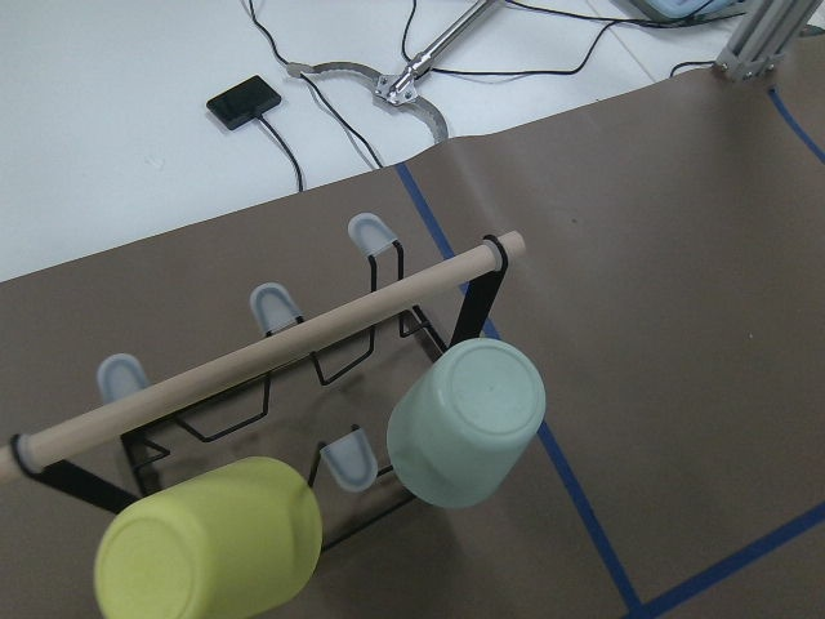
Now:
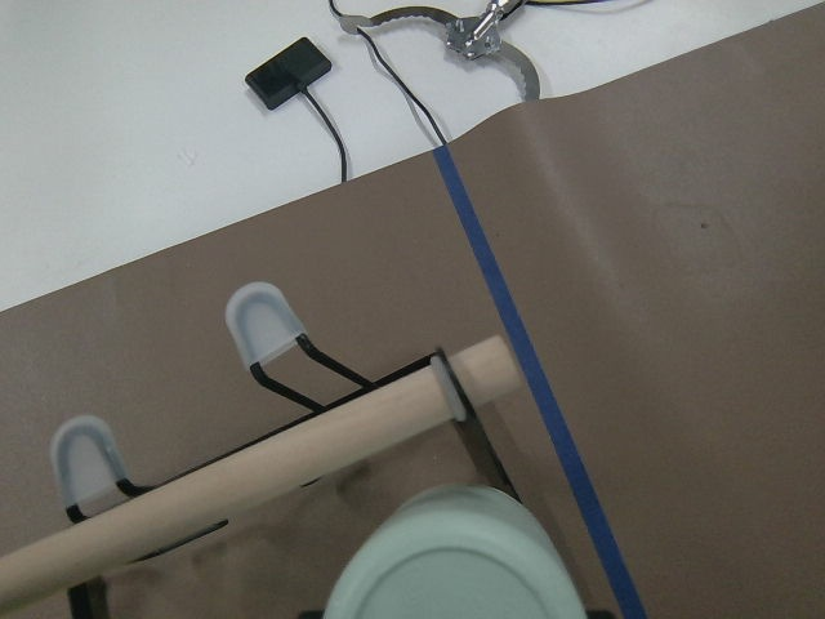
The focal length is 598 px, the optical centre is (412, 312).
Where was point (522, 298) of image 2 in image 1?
hidden
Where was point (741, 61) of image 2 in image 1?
[589, 122]
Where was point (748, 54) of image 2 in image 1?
[592, 118]
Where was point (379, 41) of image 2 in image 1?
[319, 85]
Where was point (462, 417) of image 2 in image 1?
[499, 267]
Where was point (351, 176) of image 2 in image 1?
[304, 186]
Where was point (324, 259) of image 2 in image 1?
[315, 236]
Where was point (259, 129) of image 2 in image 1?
[221, 145]
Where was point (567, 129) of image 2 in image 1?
[484, 156]
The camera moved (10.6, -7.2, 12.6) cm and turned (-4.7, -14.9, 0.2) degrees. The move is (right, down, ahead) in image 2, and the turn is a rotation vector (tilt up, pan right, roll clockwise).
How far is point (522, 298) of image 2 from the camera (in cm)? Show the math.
In image 1: hidden, so can't triangulate
Estimated depth: about 34.3 cm
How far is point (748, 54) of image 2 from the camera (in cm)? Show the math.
In image 1: (592, 118)
Lens distortion: small
With the camera's turn undone = (592, 118) rotated by (4.7, 14.9, -0.2) degrees = (790, 32)
Shift in x = 790 - 748 = 42 px
Pixels from centre = 790 - 412 = 378 px
Depth = (focal length * move right - pixels from centre * move ahead) / shift = (598 * 10.6 - 378 * 12.6) / 42 = (6338.8 - 4762.8) / 42 = 1576 / 42 = 37.5 cm
